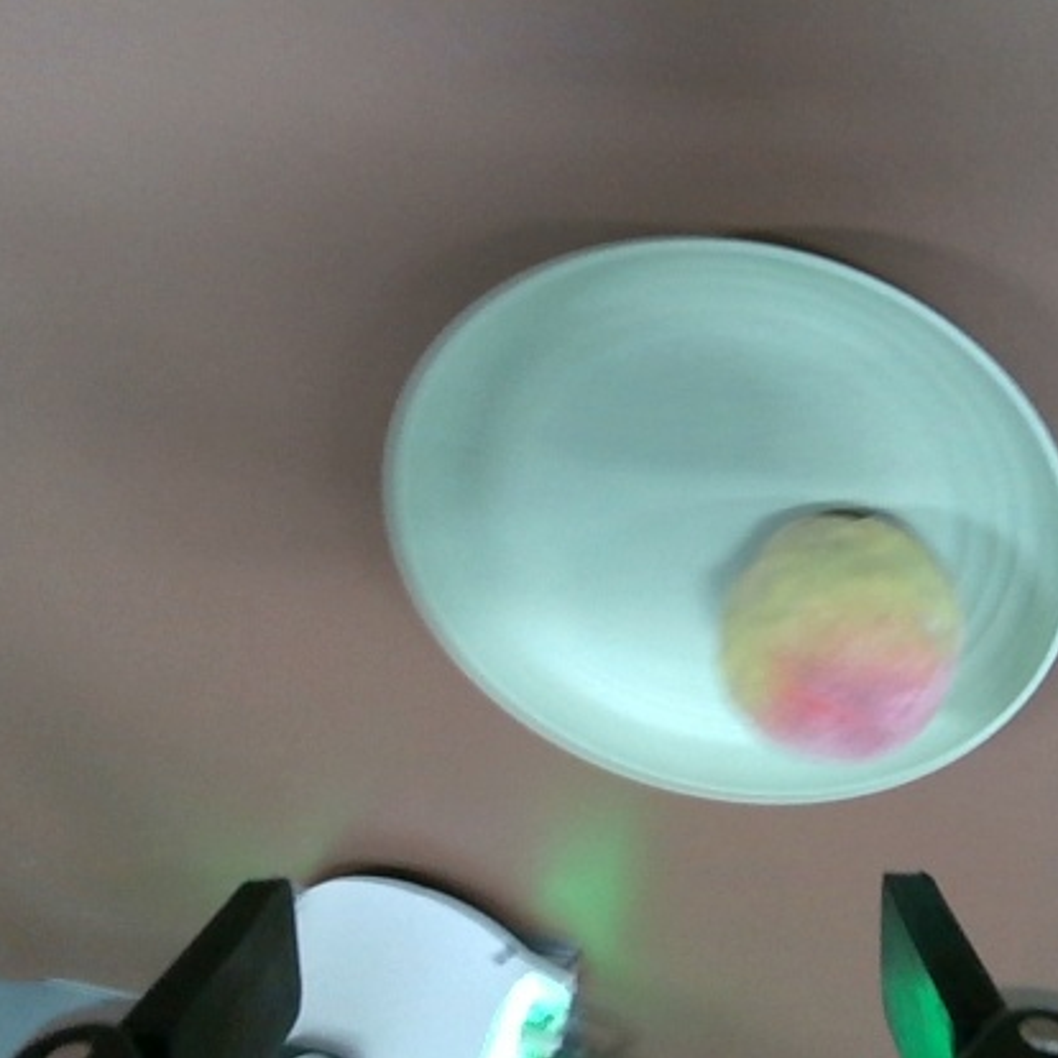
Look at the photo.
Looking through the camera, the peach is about 29 cm away.
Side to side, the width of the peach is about 8 cm.
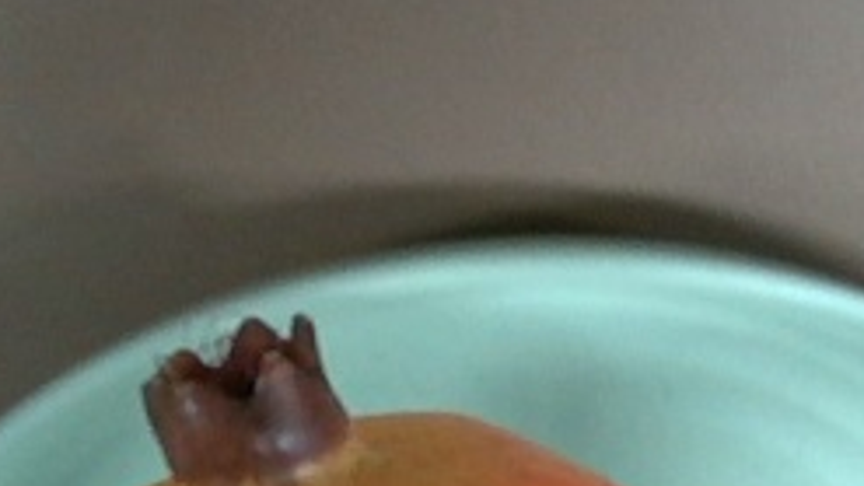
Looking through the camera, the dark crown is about 12 cm away.
